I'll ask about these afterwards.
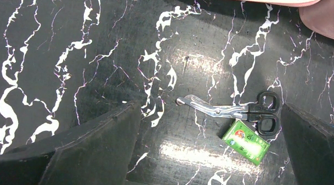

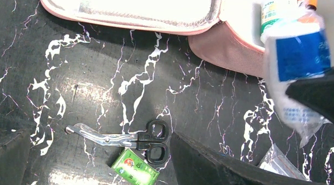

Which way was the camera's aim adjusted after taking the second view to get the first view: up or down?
Down
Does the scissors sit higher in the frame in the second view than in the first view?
No
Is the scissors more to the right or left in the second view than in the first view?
Left
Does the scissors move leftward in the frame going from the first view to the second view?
Yes
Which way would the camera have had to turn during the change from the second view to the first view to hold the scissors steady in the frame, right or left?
Right
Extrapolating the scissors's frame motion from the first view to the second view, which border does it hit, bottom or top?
Bottom
